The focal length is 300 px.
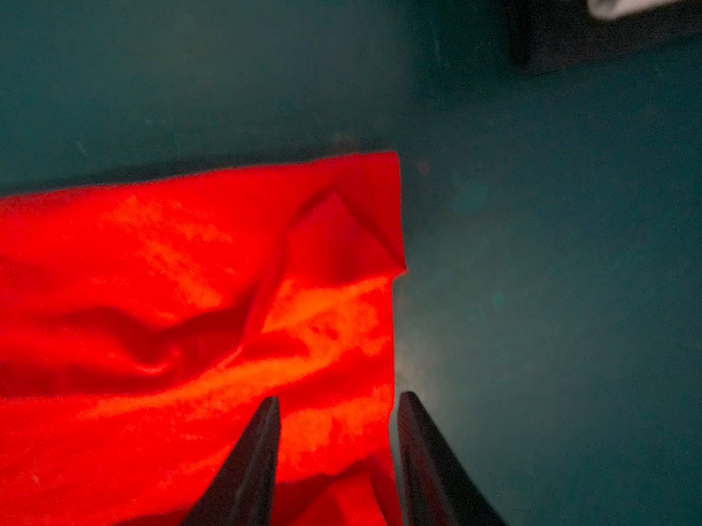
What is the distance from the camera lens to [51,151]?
0.416 feet

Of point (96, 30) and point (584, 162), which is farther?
point (584, 162)

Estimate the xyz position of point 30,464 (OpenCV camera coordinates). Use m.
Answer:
(-0.171, 0.101, 0.146)

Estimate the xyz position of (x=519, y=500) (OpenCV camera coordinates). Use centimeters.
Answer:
(10.0, 13.3, 19.0)

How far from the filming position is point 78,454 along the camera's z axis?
0.487 ft

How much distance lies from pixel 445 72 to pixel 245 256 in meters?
0.127

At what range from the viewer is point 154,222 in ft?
0.431

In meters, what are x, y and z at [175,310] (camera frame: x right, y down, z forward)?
(-0.088, 0.022, 0.141)

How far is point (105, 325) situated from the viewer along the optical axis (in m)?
0.136

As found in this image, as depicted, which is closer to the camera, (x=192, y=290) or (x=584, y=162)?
(x=192, y=290)

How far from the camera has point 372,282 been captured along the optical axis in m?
0.149

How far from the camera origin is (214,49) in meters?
0.129

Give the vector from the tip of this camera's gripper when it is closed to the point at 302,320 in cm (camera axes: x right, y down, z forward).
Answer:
(-1.6, -2.0, 5.4)

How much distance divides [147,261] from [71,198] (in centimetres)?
4.3

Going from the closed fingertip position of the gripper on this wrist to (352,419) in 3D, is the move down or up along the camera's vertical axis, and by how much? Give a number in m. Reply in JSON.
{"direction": "down", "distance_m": 0.032}

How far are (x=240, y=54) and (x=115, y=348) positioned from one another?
14.7 cm

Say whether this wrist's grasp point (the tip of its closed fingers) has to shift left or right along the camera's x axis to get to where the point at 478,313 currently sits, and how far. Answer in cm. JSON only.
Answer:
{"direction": "right", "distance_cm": 7.7}

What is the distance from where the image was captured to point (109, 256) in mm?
130

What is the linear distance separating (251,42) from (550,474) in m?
0.275

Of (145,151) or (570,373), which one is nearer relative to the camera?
(145,151)

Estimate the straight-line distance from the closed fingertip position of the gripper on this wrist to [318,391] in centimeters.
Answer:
6.7

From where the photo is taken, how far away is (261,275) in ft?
0.470

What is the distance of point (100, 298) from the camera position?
0.437ft

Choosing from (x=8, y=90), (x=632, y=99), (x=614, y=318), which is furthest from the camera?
(x=614, y=318)

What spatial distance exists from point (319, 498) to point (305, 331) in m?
0.096

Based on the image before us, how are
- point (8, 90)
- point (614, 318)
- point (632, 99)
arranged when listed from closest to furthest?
point (8, 90) → point (632, 99) → point (614, 318)

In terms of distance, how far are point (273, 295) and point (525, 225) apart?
0.133 meters
